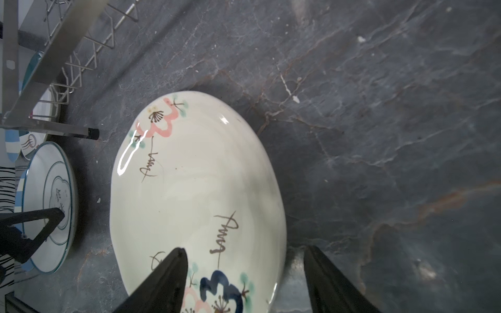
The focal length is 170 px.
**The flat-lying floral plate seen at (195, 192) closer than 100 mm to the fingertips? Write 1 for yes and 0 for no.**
1

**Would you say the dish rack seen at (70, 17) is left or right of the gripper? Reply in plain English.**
Relative to the gripper, the dish rack seen at (70, 17) is on the left.

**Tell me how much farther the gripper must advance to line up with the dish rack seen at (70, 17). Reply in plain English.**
Along the tool axis, the dish rack seen at (70, 17) sits beyond the tool tip by 7.5 cm.

